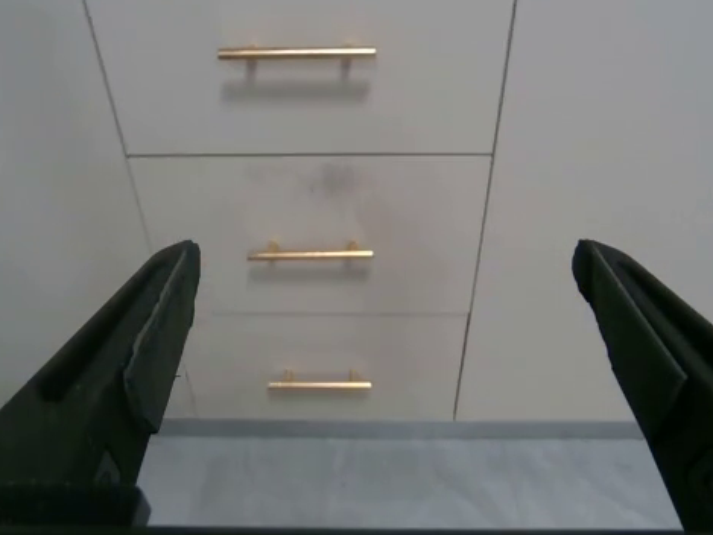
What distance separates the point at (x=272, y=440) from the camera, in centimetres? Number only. 87
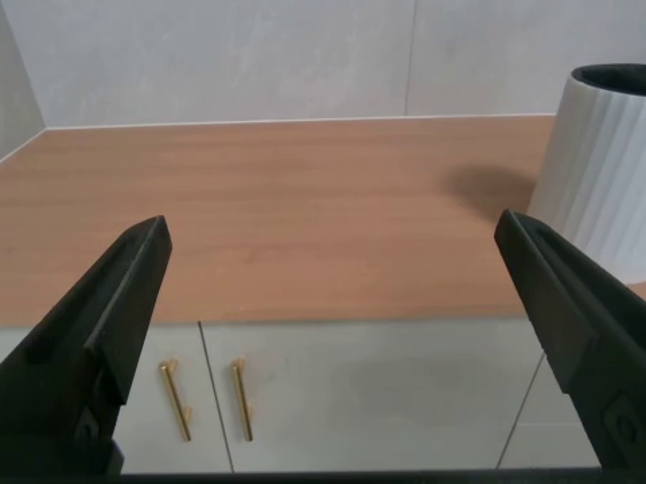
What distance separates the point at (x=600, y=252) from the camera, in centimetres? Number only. 47
